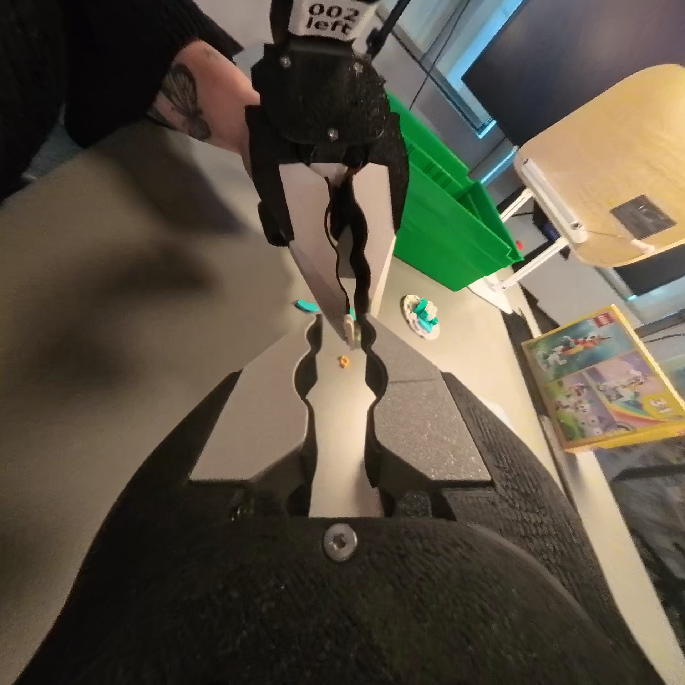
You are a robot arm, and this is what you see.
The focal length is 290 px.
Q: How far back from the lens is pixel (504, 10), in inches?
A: roughly 77.3in
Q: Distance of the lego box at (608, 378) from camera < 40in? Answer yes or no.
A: yes
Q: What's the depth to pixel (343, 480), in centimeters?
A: roughly 19.5cm
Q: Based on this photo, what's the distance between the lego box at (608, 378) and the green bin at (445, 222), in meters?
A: roughly 0.332m
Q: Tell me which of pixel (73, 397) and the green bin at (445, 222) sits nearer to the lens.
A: pixel (73, 397)
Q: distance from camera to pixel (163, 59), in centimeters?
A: roughly 20.0cm
